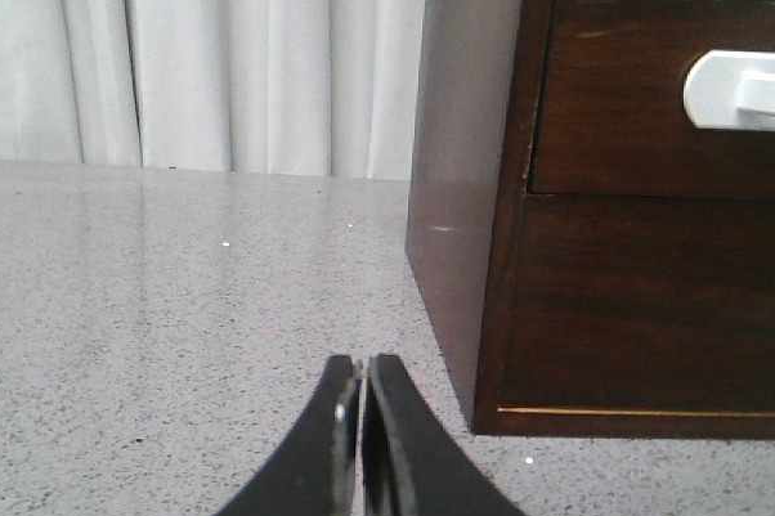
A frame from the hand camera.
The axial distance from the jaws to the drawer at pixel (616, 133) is 0.155 metres.
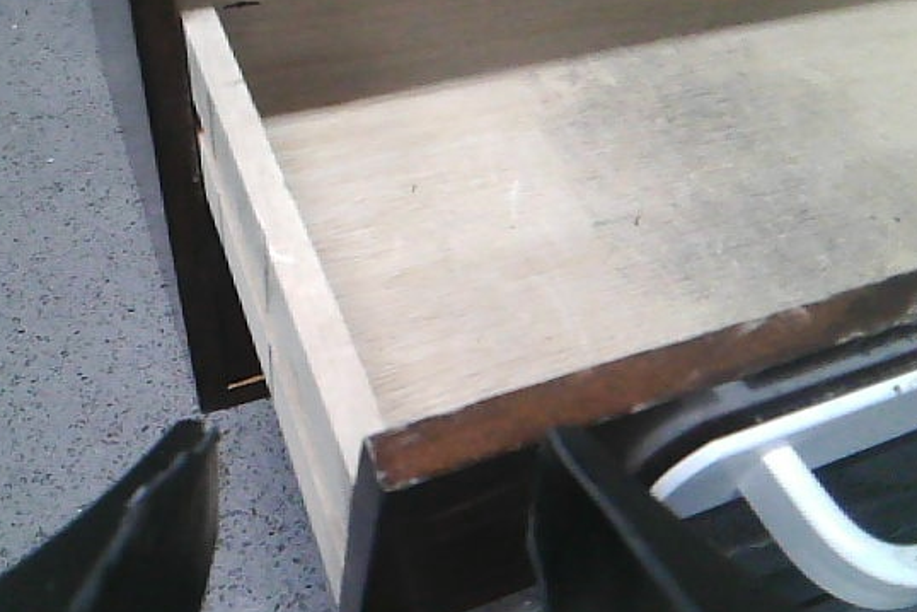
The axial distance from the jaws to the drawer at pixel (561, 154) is 0.175 metres.
